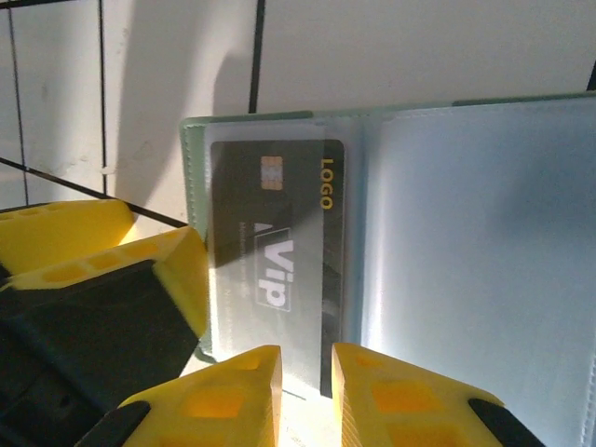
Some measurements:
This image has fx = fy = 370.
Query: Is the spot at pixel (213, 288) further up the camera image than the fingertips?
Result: Yes.
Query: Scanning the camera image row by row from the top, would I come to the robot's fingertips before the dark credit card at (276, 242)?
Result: No.
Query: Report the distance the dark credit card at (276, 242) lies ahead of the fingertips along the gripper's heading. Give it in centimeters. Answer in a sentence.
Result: The fingertips would come level with the dark credit card at (276, 242) after a forward move of 4.4 cm.
